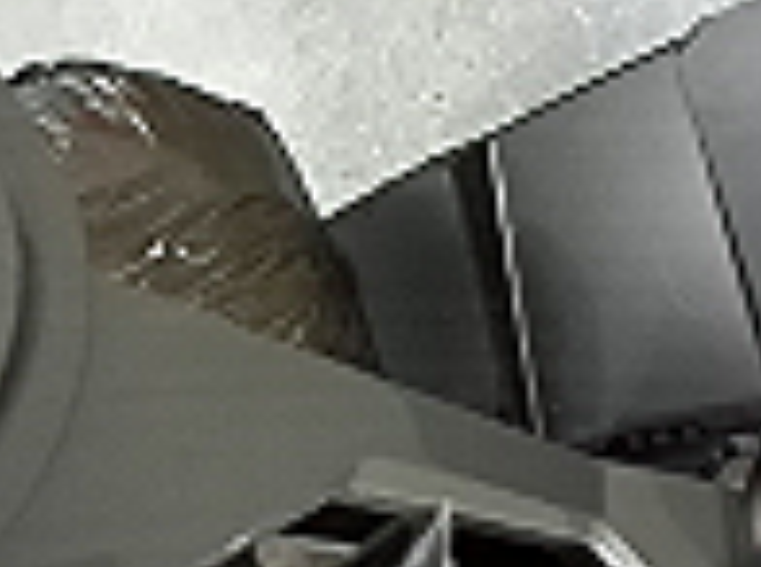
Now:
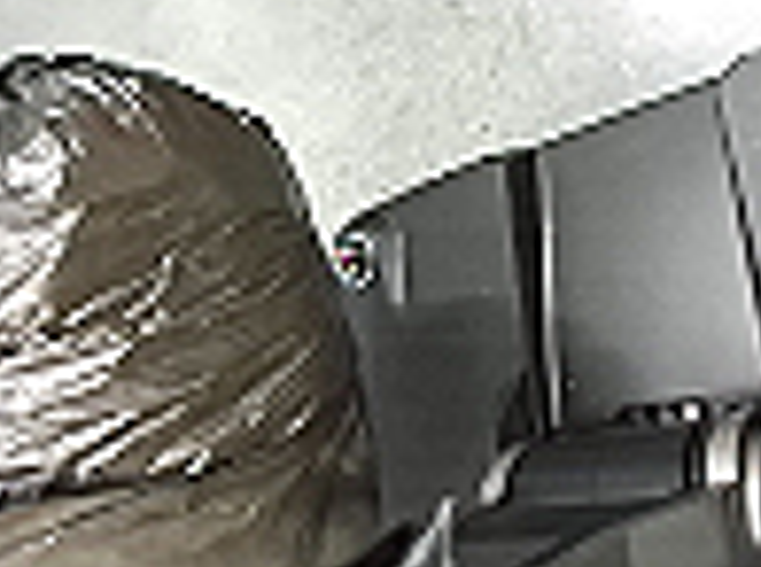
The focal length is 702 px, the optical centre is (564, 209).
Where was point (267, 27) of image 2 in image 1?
[189, 8]
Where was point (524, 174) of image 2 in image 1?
[475, 173]
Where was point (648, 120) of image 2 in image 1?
[606, 96]
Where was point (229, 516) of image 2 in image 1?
out of view
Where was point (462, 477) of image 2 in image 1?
hidden
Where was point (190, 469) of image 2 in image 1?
out of view
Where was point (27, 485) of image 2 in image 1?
out of view
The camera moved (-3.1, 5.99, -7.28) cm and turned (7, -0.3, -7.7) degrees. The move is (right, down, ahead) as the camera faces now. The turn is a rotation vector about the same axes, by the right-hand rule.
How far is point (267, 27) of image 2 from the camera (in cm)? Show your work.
Match in image 1: (189, 8)
Lens distortion: small
Without the rotation = (189, 8) rotated by (-7, 0.3, 7.7) degrees = (229, 52)
Shift in x = 229 - 267 = -38 px
Pixels from centre = 229 - 564 = -335 px
Depth = (focal length * move right - pixels from centre * move ahead) / shift = (702 * (-3.1) - (-335) * (-7.28)) / (-38) = (-2176.2 - 2438.8) / (-38) = -4615 / (-38) = 121.4 cm
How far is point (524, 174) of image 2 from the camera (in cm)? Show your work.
Match in image 1: (475, 173)
Lens distortion: small
Without the rotation = (475, 173) rotated by (-7, 0.3, 7.7) degrees = (479, 247)
Shift in y = 247 - 174 = 73 px
Pixels from centre = 247 - 209 = 38 px
Depth = (focal length * move down - pixels from centre * move ahead) / shift = (702 * 5.99 - 38 * (-7.28)) / 73 = (4204.98 - (-276.64)) / 73 = 4481.62 / 73 = 61.4 cm
